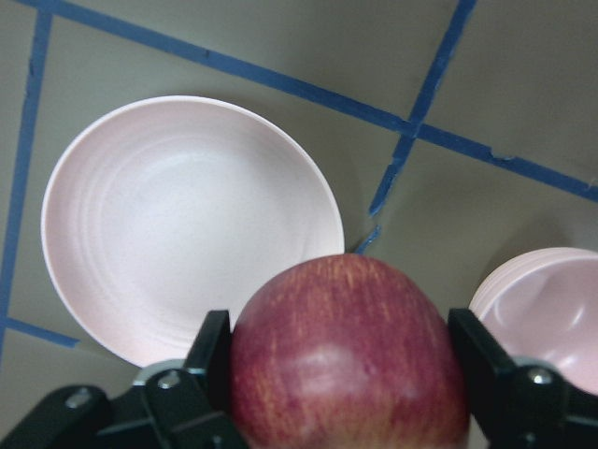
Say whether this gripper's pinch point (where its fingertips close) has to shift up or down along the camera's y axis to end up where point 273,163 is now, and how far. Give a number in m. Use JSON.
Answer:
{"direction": "up", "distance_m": 0.077}

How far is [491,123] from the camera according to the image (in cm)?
28.0

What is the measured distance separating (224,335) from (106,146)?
0.617 feet

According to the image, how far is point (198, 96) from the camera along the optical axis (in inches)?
11.07

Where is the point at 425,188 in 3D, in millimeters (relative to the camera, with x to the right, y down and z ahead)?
(80, -23, 294)

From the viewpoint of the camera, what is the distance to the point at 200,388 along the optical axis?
0.363 ft

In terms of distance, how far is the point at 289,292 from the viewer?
134 mm

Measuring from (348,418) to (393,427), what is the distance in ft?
0.04

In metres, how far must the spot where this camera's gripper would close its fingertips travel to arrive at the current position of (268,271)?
0.16

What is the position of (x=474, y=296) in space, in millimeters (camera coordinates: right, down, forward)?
(120, 52, 313)

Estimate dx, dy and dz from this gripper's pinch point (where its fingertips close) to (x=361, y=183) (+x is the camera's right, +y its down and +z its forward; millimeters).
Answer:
(25, -65, 136)

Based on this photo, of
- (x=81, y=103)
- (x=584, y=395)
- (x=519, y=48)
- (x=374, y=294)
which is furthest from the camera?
(x=81, y=103)

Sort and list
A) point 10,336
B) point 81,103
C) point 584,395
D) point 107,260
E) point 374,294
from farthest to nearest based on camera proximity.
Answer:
1. point 10,336
2. point 107,260
3. point 81,103
4. point 374,294
5. point 584,395

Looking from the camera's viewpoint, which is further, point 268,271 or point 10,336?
point 10,336

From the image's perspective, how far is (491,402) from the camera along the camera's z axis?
115 mm

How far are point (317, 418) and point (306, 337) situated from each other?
0.067ft

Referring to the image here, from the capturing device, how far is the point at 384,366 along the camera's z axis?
110 millimetres

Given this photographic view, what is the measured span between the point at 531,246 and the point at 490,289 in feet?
0.17

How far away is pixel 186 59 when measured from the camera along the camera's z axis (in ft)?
0.90

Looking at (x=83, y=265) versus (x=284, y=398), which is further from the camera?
(x=83, y=265)

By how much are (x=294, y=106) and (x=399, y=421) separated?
21.5 cm

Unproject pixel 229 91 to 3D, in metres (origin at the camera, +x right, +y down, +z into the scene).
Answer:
(-0.049, -0.084, 0.279)

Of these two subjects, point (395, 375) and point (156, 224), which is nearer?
point (395, 375)

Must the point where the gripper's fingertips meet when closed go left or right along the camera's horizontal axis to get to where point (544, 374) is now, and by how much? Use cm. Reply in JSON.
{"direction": "right", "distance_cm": 4.5}

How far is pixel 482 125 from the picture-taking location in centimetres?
28.0

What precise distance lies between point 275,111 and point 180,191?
0.08 metres

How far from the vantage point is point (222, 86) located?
0.913 ft
